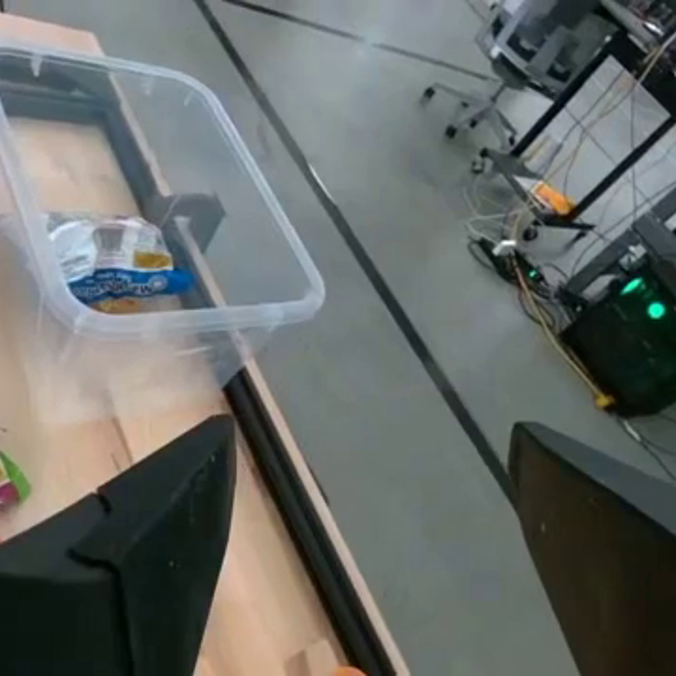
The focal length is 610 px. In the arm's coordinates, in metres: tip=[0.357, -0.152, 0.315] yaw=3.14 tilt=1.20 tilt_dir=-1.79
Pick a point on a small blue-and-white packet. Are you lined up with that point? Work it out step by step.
Small blue-and-white packet: pixel (117, 263)
Spot straight below the gripper: below the picture
Offset right in the picture ≈ -0.050 m
Offset up in the picture ≈ 0.320 m
Picture right, in the arm's axes = (cos(yaw), sin(yaw)) = (cos(3.14), sin(3.14)) = (-1.000, 0.002)
Picture up, in the arm's axes = (-sin(yaw), cos(yaw)) = (-0.002, -1.000)
Move = offset right × picture right + offset up × picture up = -0.050 × (-1.000, 0.002) + 0.320 × (-0.002, -1.000) = (0.049, -0.320) m
New position = tip + move = (0.357, -0.152) + (0.049, -0.320) = (0.406, -0.472) m
Distance to move = √(0.049² + (-0.320)²) = 0.324 m
Lined up (within 0.02 m)? 0.324 ≥ 0.02, so no
